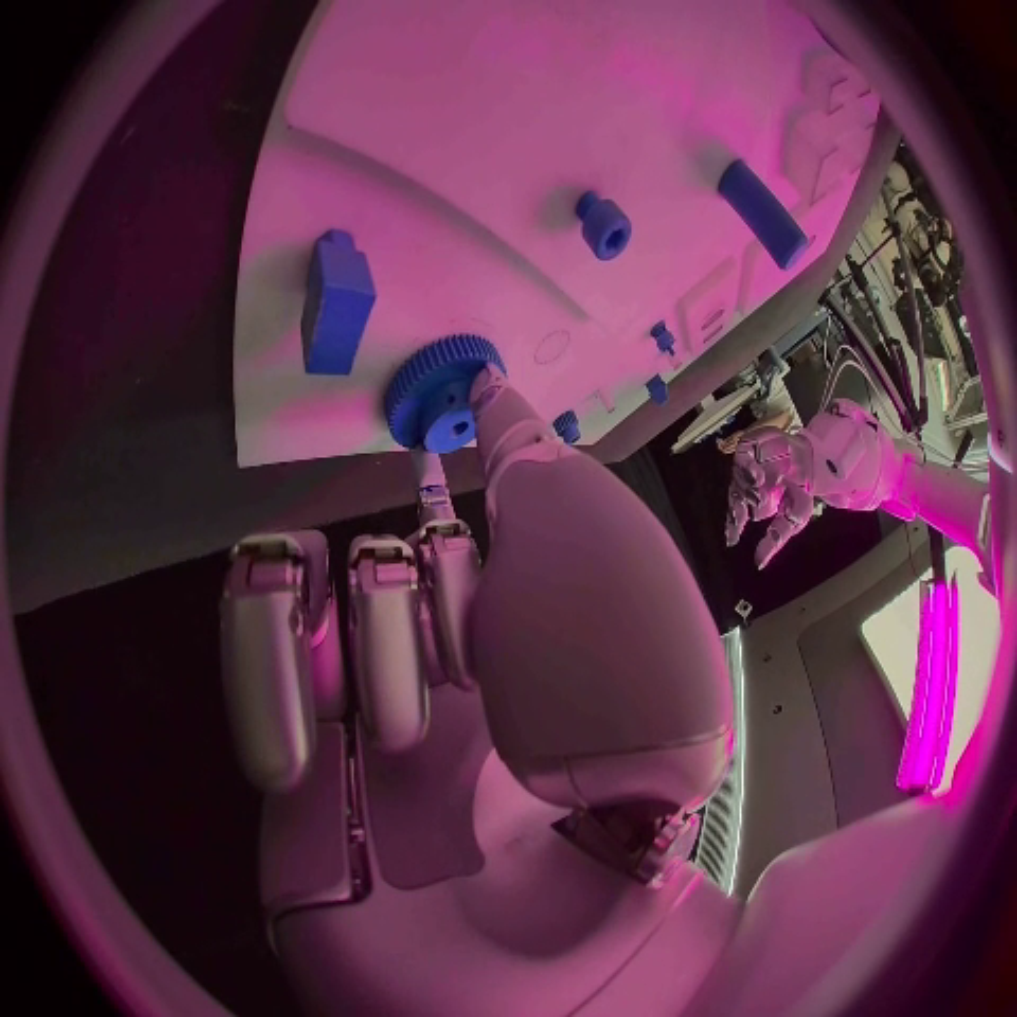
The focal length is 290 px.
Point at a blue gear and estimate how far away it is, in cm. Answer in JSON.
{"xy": [429, 397], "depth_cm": 12.1}
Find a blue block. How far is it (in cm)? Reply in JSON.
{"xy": [340, 287], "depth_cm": 5.0}
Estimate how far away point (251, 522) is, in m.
0.147
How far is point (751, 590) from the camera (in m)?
1.789
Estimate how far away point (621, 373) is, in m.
0.233
